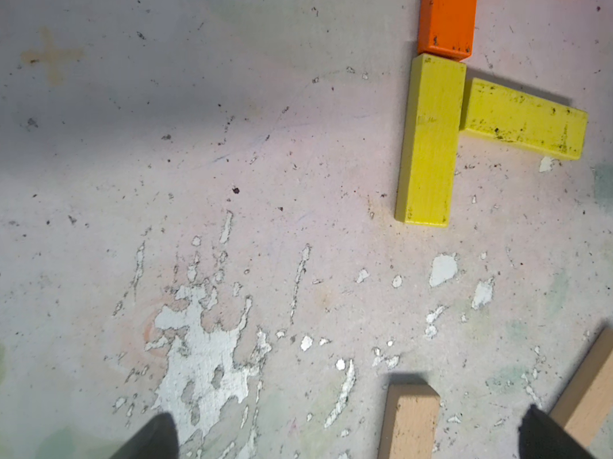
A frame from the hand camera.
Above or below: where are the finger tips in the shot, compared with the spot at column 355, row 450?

above

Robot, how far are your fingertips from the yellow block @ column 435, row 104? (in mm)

165 millimetres

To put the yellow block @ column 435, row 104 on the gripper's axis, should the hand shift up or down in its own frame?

up

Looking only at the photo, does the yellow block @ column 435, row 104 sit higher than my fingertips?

yes

